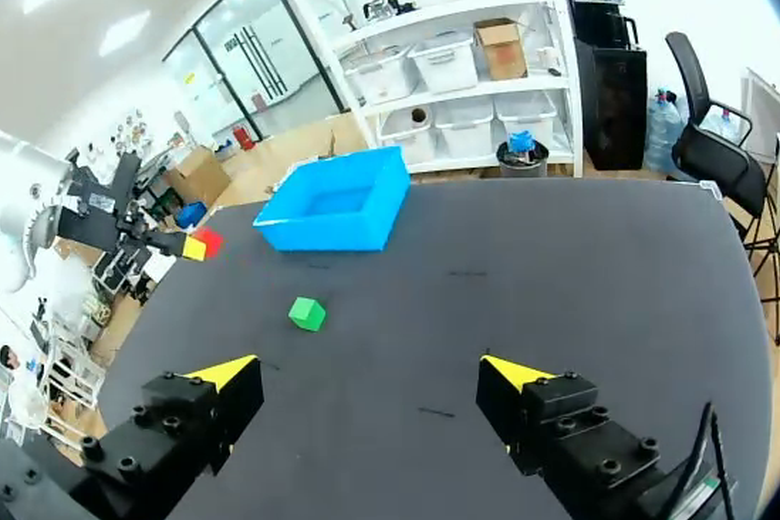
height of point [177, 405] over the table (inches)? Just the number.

8.9

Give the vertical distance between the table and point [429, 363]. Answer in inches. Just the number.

0.0

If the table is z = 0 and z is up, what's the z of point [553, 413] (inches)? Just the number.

7.2

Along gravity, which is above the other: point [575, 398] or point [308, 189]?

point [575, 398]

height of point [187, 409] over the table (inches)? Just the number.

8.8

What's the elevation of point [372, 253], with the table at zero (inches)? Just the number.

0.0

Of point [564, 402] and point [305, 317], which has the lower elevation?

point [305, 317]

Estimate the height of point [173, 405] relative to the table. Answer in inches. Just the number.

8.9

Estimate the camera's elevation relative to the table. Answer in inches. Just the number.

10.8

